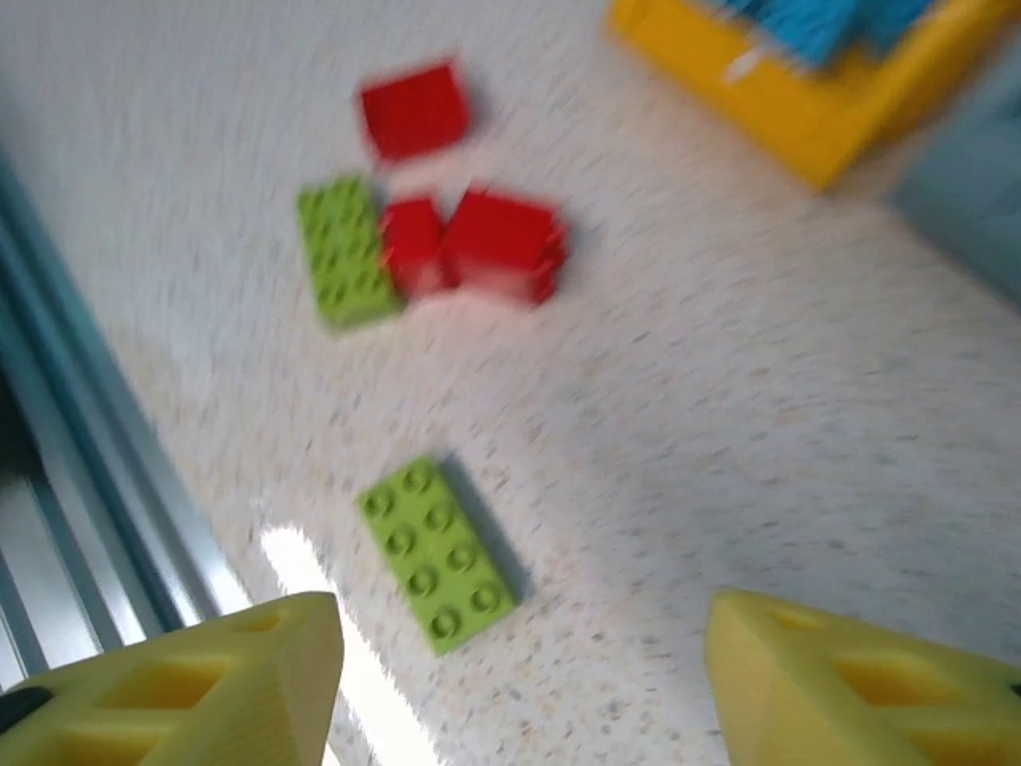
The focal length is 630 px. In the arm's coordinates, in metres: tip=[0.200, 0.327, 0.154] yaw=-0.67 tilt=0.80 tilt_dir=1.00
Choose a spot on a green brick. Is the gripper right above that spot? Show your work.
Green brick: at (455, 591)
Where the gripper would land: (564, 612)
Error right in the picture: about -0.035 m
Error up in the picture: about 0.008 m
Picture right, in the arm's axes = (cos(yaw), sin(yaw)) = (cos(-0.67), sin(-0.67)) = (0.784, -0.621)
Picture up, in the arm's axes = (-sin(yaw), cos(yaw)) = (0.621, 0.784)
Move = error right * picture right + error up * picture up = -0.035 * (0.784, -0.621) + 0.008 * (0.621, 0.784) = (-0.022, 0.028) m
Target = tip + move = (0.200, 0.327) + (-0.022, 0.028) = (0.178, 0.355) m
Length of the move = sqrt((-0.022)^2 + 0.028^2) = 0.036 m
Lined up (within 0.02 m)? 0.036 >= 0.02, so no
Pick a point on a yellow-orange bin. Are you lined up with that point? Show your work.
Yellow-orange bin: at (817, 120)
Where the gripper would land: (564, 612)
Error right in the picture: about 0.101 m
Error up in the picture: about 0.168 m
Picture right, in the arm's axes = (cos(yaw), sin(yaw)) = (cos(-0.67), sin(-0.67)) = (0.784, -0.621)
Picture up, in the arm's axes = (-sin(yaw), cos(yaw)) = (0.621, 0.784)
Move = error right * picture right + error up * picture up = 0.101 * (0.784, -0.621) + 0.168 * (0.621, 0.784) = (0.184, 0.069) m
Target = tip + move = (0.200, 0.327) + (0.184, 0.069) = (0.384, 0.396) m
Length of the move = sqrt(0.184^2 + 0.069^2) = 0.197 m
Lined up (within 0.02 m)? 0.197 >= 0.02, so no
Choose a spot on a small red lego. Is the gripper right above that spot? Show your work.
Small red lego: at (417, 112)
Where the gripper would land: (564, 612)
Error right in the picture: about -0.055 m
Error up in the picture: about 0.206 m
Picture right, in the arm's axes = (cos(yaw), sin(yaw)) = (cos(-0.67), sin(-0.67)) = (0.784, -0.621)
Picture up, in the arm's axes = (-sin(yaw), cos(yaw)) = (0.621, 0.784)
Move = error right * picture right + error up * picture up = -0.055 * (0.784, -0.621) + 0.206 * (0.621, 0.784) = (0.085, 0.196) m
Target = tip + move = (0.200, 0.327) + (0.085, 0.196) = (0.285, 0.523) m
Length of the move = sqrt(0.085^2 + 0.196^2) = 0.214 m
Lined up (within 0.02 m)? 0.214 >= 0.02, so no
